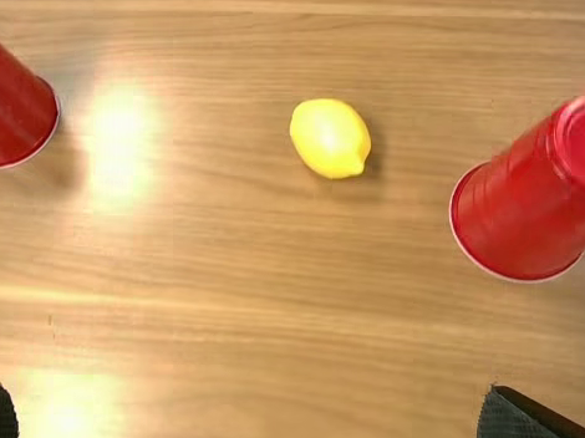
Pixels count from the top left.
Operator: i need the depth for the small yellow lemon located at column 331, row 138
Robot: 13.4 inches
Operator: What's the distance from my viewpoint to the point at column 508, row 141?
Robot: 15.4 inches
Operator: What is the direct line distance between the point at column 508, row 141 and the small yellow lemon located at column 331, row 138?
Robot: 5.8 inches
